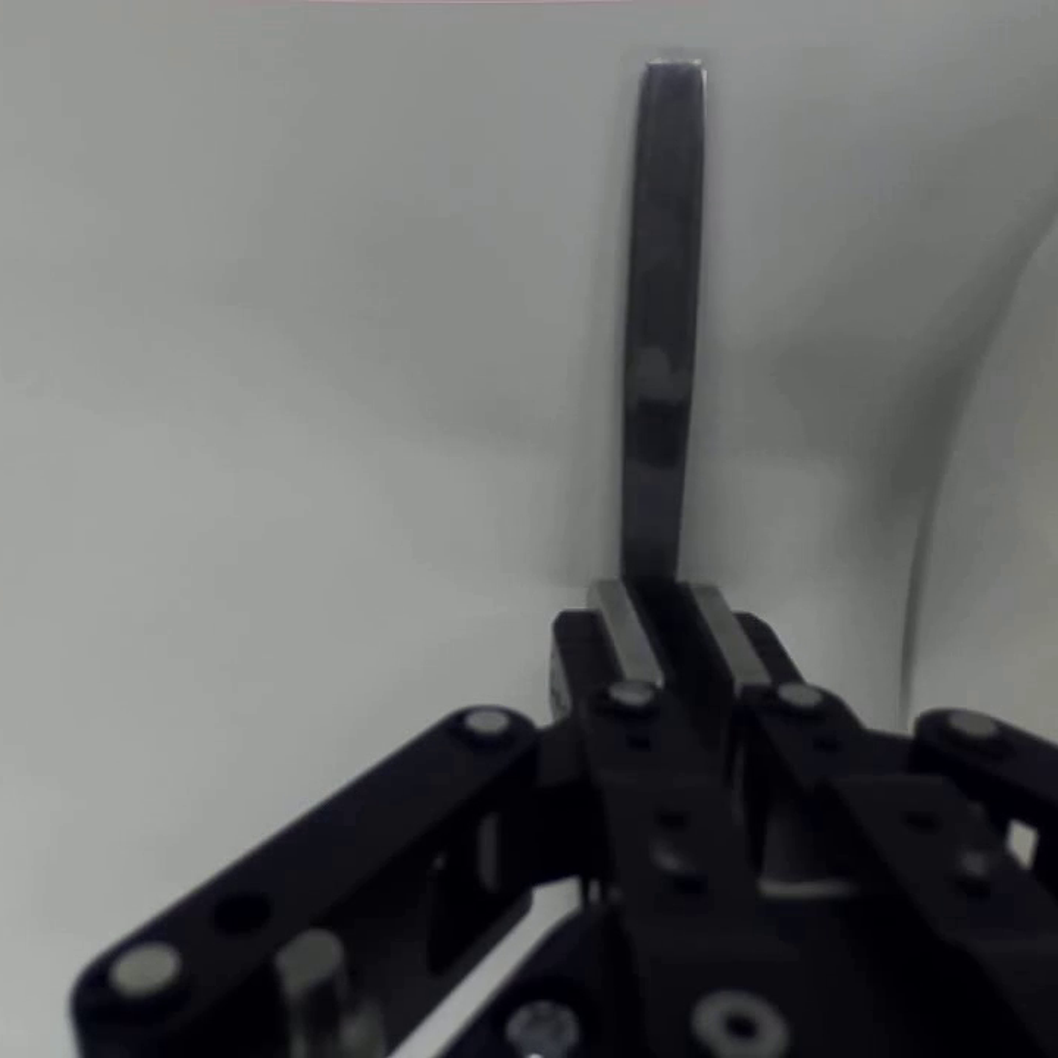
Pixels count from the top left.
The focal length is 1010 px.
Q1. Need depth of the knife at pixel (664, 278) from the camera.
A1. It's roughly 16.2 centimetres from the lens.

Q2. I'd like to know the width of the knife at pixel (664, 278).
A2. About 1.2 centimetres across.

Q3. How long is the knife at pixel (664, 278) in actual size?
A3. It's about 8.2 centimetres long.

